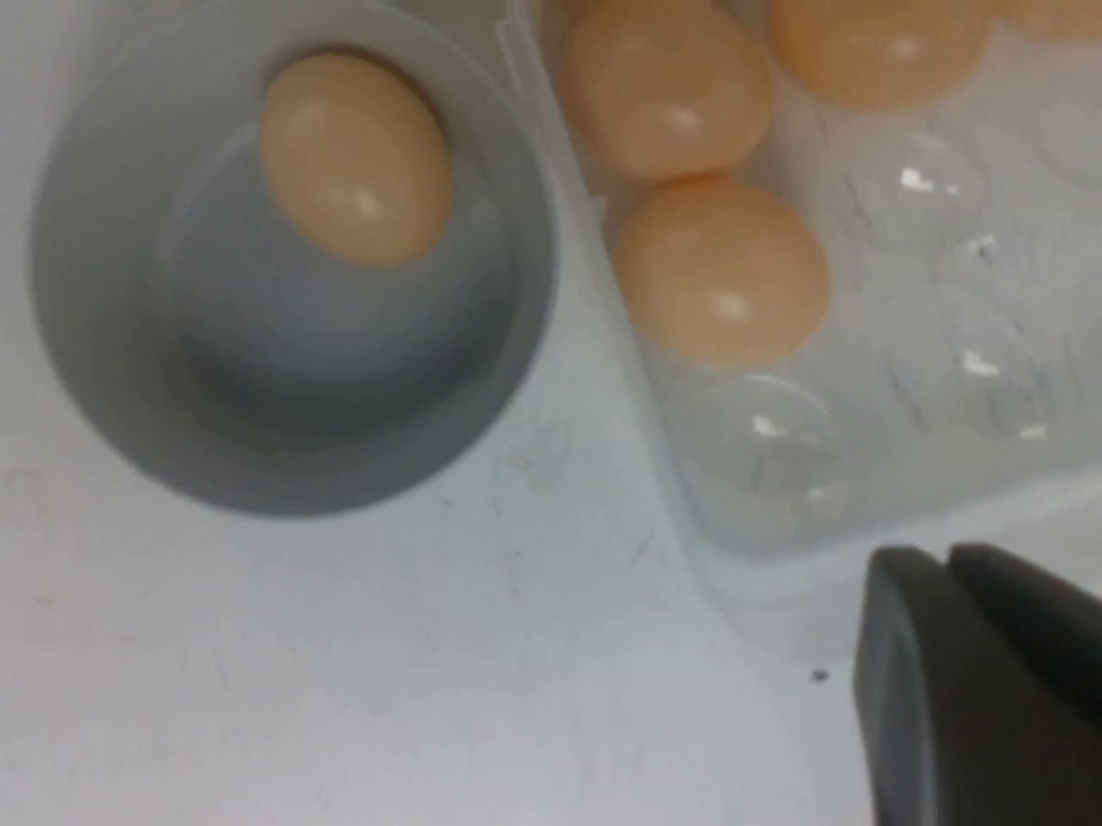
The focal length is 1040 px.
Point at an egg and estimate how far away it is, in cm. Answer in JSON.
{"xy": [353, 147], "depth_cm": 25.8}
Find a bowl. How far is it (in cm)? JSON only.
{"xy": [278, 379], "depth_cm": 29.0}
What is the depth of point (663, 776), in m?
0.28
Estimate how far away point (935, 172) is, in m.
0.28
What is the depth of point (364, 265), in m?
0.29
